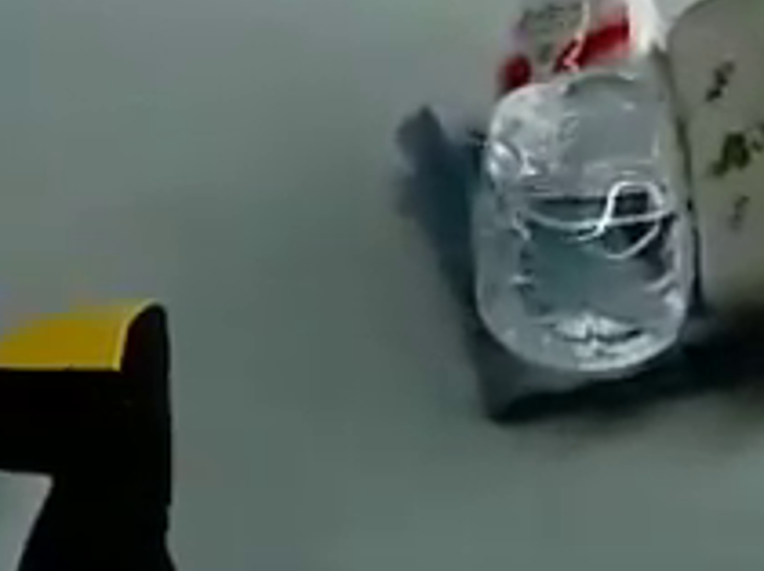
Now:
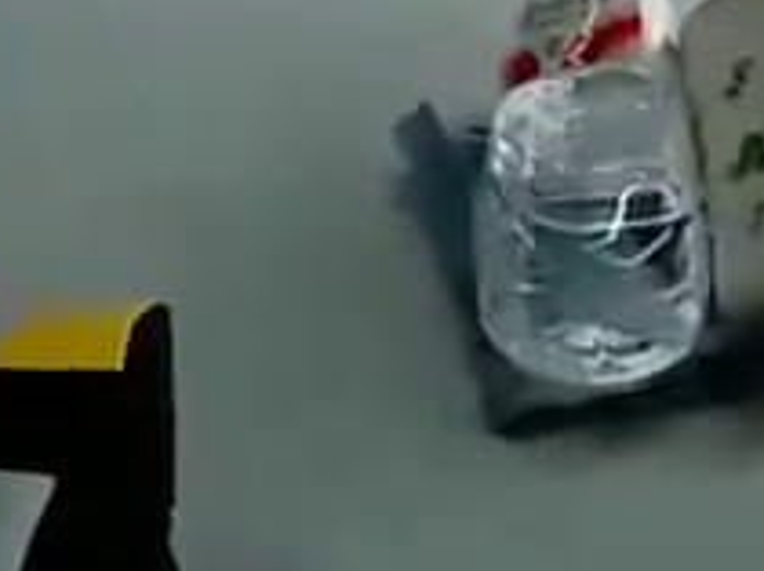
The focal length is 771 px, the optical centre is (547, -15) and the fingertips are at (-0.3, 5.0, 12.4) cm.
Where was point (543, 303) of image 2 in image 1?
[536, 294]
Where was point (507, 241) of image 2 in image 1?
[504, 237]
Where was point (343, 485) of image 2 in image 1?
[347, 468]
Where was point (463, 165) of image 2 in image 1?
[462, 167]
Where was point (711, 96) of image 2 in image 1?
[695, 98]
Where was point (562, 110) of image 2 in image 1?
[555, 113]
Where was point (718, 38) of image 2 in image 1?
[701, 43]
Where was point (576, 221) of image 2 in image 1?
[567, 217]
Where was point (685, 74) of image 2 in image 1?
[673, 78]
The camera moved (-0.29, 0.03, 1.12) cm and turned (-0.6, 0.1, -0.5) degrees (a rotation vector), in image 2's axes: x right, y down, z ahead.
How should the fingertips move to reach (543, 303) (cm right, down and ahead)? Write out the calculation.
Match in image 1: (536, 294)
Lens distortion: large, but it mostly cancels out here
Corrected for the turn = (536, 294) rotated by (0.6, -0.1, 0.5) degrees = (532, 285)
Parallax in y = 285 − 303 = -18 px
Pixels from centre = 285 − (-15) = 300 px
Depth = (focal length × move down − pixels from centre × move ahead) / parallax = (771 × 0.03 − 300 × 1.12) / (-18) = (23.13 − 336) / (-18) = -312.87 / (-18) = 17.4 cm
Right of the camera ≈ -0.1 cm
Down from the camera ≈ 7.6 cm
From the fingertips = (right, down, depth) − fingertips = (-0.1, 7.6, 17.4) − (-0.3, 5.0, 12.4) = (0.2, 2.6, 5.0) cm
Between the fingers? no
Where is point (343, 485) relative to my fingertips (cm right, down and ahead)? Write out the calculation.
Match in image 1: (347, 468)
Lens distortion: too large to triangulate
Depth by eye ≈ 14.8 cm
Right of the camera ≈ -4.8 cm
Down from the camera ≈ 11.7 cm
From the fingertips = (right, down, depth) − fingertips = (-4.8, 11.7, 14.8) − (-0.3, 5.0, 12.4) = (-4.5, 6.7, 2.4) cm
Between the fingers? no
